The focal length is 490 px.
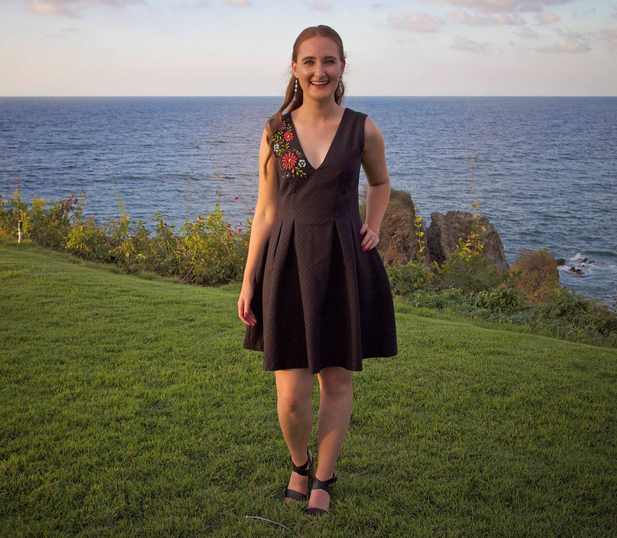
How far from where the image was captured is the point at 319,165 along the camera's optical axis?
2.12 m

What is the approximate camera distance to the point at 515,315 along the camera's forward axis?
5688mm

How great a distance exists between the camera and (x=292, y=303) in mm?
2205

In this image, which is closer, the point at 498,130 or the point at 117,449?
the point at 117,449

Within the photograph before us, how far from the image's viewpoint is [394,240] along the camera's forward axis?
10.7 metres

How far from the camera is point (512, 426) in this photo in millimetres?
3049

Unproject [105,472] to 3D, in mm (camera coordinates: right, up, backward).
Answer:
(-1043, -1045, -2488)

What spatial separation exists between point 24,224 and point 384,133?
48.1m

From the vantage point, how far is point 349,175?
214 cm

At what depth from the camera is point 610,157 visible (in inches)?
1591

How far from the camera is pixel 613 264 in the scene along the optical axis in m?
15.3

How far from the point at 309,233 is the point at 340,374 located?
2.22ft

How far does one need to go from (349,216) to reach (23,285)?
4.65 m

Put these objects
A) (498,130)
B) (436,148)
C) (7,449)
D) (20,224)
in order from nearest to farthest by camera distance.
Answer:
(7,449) → (20,224) → (436,148) → (498,130)

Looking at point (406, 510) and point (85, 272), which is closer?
point (406, 510)

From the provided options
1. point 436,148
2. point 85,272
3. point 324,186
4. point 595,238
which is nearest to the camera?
point 324,186

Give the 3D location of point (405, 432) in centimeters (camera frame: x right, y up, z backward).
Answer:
(60, -100, -298)

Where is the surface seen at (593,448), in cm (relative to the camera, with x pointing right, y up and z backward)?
(168, -106, -286)

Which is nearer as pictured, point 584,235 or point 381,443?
point 381,443

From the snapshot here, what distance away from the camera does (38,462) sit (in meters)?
2.53

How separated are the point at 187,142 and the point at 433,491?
154 ft

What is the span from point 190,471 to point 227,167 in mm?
27949

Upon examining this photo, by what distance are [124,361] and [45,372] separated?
1.78 ft
